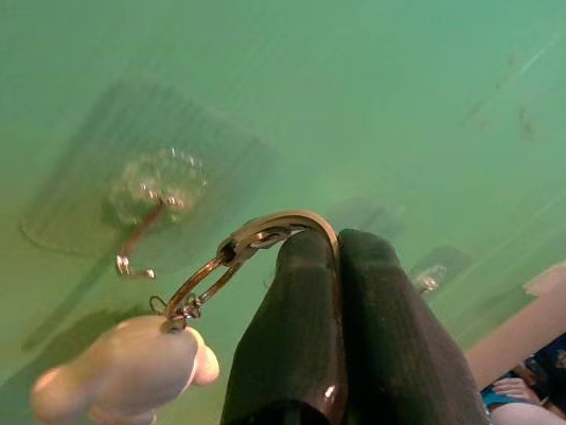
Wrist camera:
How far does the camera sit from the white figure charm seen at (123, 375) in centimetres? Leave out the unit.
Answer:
11.3
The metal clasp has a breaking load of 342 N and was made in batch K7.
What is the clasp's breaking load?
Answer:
342 N
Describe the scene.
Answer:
Dark gripper fingers hold a metal clasp with a pale, rounded charm hanging from it. Behind it is a green surface with a metal hook on a clear pad. Part of a person is visible in the bottom right corner.
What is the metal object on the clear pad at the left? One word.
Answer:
Hook
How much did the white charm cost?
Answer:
Can't tell from the photo.
